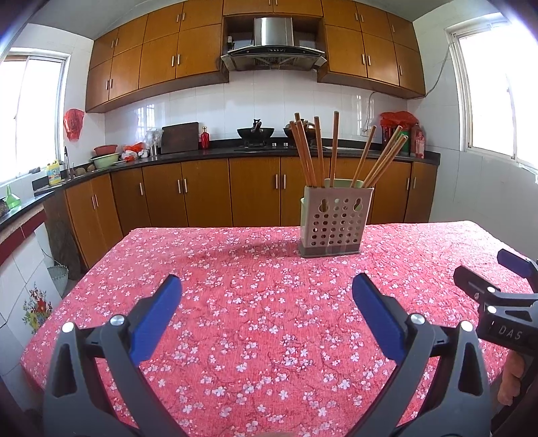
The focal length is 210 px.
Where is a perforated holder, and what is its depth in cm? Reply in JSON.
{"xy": [333, 214], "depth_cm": 35.6}
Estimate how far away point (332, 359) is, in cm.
18.3
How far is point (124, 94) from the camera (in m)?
1.334
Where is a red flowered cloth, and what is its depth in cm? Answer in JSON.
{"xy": [268, 343], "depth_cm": 21.1}
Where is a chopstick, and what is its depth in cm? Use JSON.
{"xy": [391, 155], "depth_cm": 29.7}
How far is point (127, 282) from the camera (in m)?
0.292
